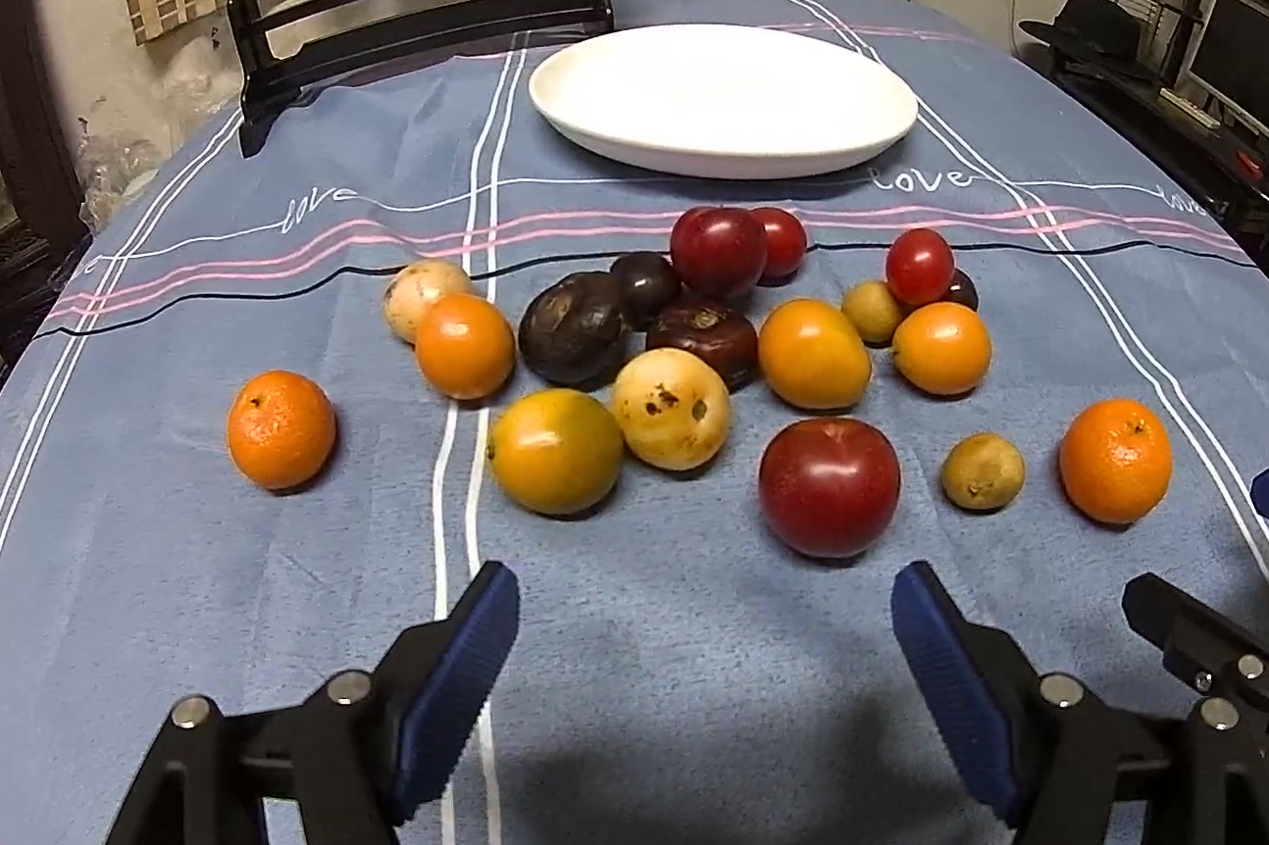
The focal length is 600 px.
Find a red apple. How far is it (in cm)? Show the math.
Position in the image: (826, 473)
Edges: (758, 488), (899, 488)
Apparent size = 899 − 758 = 141 px
Physical size ≈ 4.0 cm
Depth = focal length × physical size / apparent size = 600 × 4.0 / 141 = 17.0 cm
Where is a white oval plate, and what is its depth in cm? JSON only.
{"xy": [722, 102], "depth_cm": 38.2}
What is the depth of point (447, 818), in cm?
12.3
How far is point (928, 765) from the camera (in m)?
0.137
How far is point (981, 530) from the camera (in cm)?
18.5
